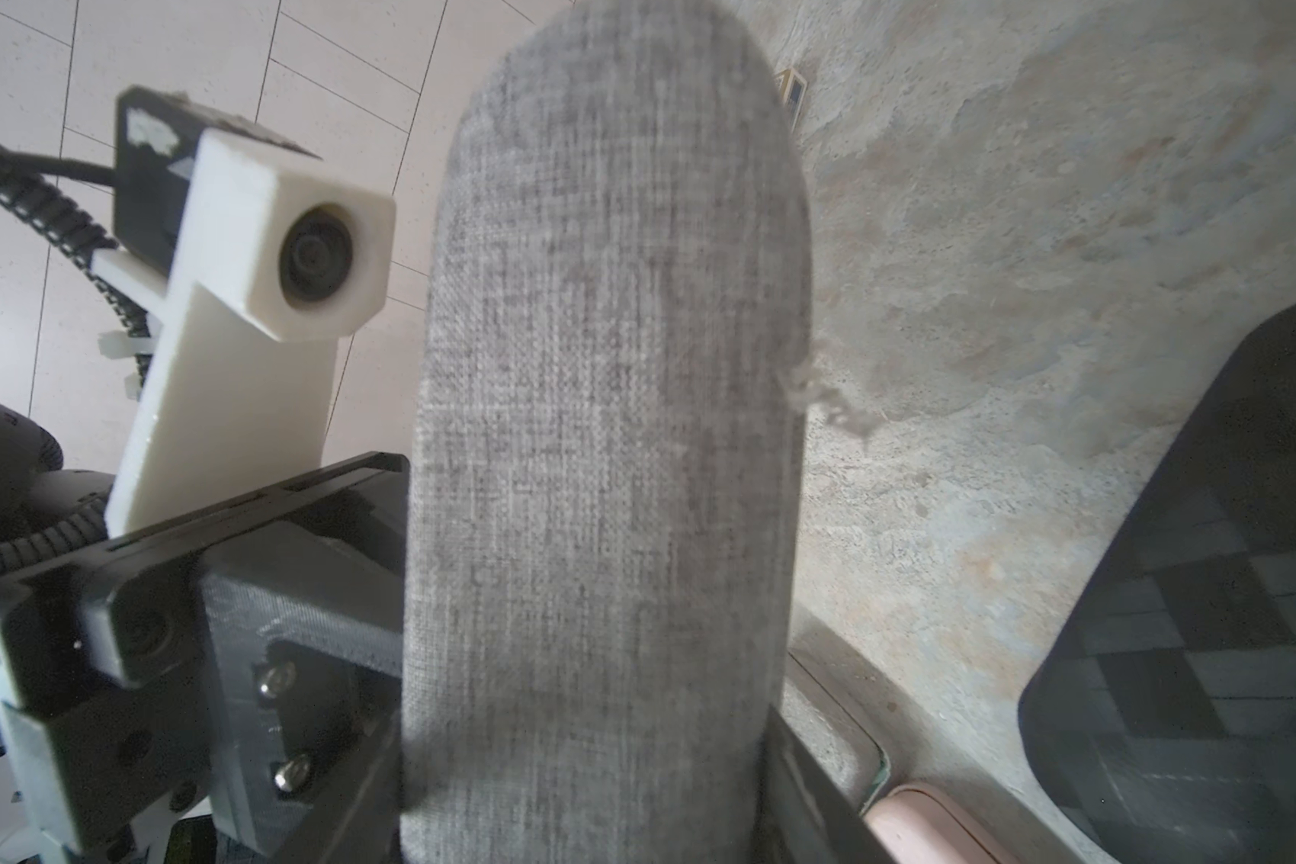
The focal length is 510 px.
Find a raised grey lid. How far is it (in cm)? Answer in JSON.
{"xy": [606, 425], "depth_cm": 6.5}
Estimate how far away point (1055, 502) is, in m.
0.20
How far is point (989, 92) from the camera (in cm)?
24.4
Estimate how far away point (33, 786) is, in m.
0.10
